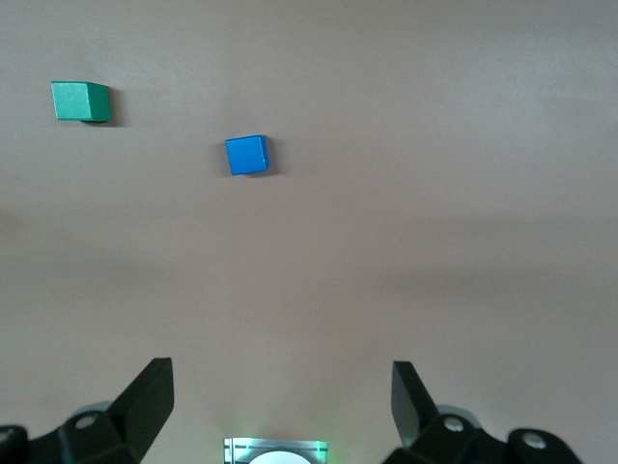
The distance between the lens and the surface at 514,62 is 53 cm.
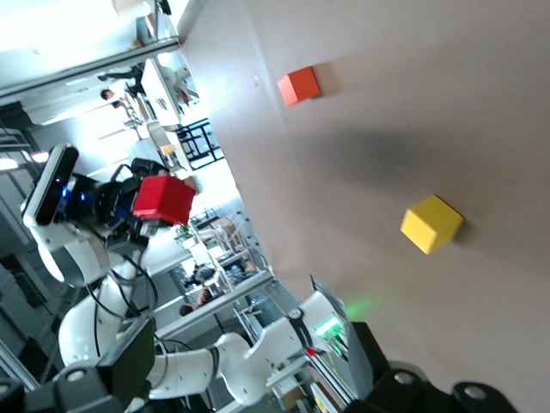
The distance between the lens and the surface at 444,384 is 64 cm.
